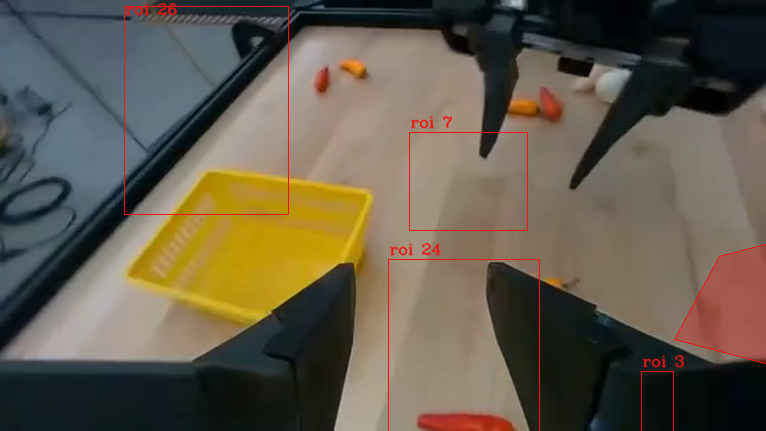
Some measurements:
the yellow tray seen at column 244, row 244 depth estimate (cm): 34.0
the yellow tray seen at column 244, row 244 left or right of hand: left
